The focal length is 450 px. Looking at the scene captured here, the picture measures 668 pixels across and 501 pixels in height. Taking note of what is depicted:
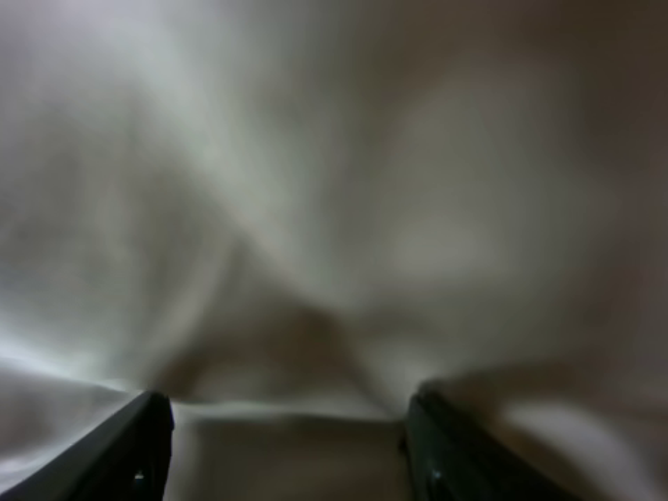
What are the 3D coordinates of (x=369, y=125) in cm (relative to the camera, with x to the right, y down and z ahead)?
(0.7, -2.4, 8.9)

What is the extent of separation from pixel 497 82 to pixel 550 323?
4.5 centimetres

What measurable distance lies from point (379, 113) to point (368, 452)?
72mm

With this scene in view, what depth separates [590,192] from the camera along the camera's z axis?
0.078m

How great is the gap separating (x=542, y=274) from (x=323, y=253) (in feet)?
0.134

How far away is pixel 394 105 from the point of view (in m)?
0.086

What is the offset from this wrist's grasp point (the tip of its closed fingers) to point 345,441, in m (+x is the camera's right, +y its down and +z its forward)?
(0.012, 0.008, 0.006)

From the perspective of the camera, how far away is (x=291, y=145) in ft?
0.299

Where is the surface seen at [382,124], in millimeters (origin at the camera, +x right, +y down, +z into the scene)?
(9, -24, 88)

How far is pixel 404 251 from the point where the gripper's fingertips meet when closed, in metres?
0.042

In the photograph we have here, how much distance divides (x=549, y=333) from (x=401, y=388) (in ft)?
0.104

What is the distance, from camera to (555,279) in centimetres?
8.6

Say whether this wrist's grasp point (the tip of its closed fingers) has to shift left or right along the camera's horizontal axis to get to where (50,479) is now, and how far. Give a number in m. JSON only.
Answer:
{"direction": "left", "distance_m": 0.027}

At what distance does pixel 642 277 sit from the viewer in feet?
0.262

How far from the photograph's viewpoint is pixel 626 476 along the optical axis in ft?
0.308

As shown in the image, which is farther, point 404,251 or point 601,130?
point 404,251

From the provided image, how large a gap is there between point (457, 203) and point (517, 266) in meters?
0.016

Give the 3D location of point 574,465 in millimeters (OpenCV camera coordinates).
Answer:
(49, 44, 98)

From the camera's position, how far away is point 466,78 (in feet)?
0.260

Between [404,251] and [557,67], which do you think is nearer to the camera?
[557,67]

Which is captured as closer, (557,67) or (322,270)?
(557,67)

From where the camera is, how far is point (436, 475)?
0.081 metres

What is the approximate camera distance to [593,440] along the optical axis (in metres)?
0.094

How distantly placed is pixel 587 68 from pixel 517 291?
0.040 m
